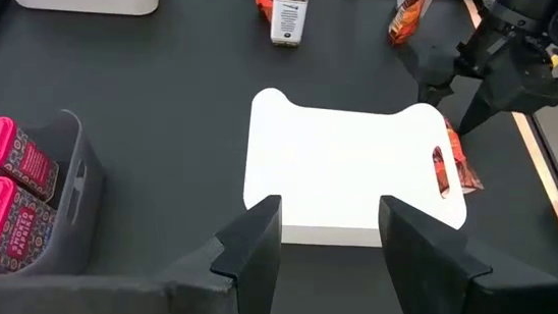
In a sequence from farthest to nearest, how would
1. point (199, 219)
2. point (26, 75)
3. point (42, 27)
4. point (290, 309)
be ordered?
point (42, 27)
point (26, 75)
point (199, 219)
point (290, 309)

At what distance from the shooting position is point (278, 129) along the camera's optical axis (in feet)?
1.018

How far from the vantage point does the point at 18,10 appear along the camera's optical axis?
0.456m

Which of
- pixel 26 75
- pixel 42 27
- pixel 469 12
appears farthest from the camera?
pixel 469 12

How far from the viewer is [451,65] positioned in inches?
13.33

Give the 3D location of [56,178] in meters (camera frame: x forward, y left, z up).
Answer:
(0.332, 0.215, -0.021)

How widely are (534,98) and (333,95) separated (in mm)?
223

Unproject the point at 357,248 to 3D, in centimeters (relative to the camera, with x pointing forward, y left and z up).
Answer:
(34.1, -8.3, -9.6)

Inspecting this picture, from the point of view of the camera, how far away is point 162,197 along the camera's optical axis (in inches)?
13.74

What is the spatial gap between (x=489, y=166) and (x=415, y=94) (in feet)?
0.444

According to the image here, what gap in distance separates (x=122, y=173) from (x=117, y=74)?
0.140 m

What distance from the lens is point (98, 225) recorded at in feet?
1.076

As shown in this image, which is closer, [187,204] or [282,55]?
[187,204]

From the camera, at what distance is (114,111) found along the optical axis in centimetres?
39.4

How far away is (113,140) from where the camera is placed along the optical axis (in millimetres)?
376

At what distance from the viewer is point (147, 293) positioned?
0.036m

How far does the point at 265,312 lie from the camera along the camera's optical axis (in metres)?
0.082

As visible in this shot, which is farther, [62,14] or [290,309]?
[62,14]

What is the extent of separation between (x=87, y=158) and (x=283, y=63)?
10.57 inches

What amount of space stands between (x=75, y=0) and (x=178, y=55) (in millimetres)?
150

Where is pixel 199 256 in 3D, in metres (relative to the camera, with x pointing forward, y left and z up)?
(0.068, 0.016, -0.020)

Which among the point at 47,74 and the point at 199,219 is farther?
the point at 47,74

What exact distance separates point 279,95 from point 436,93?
0.176 metres
